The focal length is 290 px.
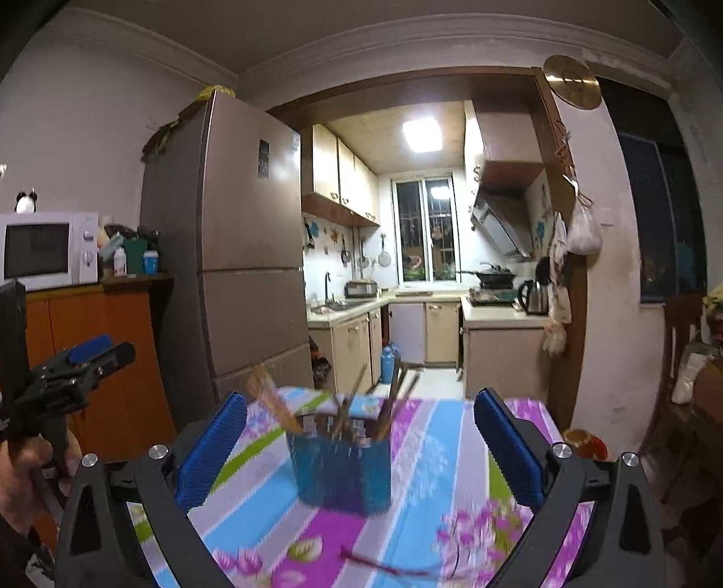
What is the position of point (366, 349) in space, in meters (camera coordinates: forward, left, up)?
(2.298, -0.044, -0.455)

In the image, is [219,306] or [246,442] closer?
[246,442]

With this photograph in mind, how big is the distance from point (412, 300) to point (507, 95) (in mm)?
2190

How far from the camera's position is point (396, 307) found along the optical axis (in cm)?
307.8

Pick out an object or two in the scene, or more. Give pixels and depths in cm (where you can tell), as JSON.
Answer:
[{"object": "striped tabletop", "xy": [433, 460], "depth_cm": 43.6}, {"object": "loose chopstick", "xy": [382, 566]}, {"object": "blue utensil holder", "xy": [340, 467], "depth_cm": 31.4}]

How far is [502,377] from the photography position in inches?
55.05

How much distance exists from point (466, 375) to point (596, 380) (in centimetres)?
73.7

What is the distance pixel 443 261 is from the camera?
342.8 cm

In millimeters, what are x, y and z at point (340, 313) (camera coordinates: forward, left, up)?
(2038, 151, -139)

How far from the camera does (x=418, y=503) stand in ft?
1.075

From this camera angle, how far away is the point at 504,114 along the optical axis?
4.150 feet

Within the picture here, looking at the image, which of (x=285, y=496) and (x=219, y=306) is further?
(x=219, y=306)

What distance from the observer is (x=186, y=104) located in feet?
3.879

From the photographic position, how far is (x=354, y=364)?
6.683ft

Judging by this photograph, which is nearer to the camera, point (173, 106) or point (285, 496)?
point (285, 496)

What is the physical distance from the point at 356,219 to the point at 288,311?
1.974 m

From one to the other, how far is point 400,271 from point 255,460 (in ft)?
10.663

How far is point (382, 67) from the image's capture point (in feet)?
3.922
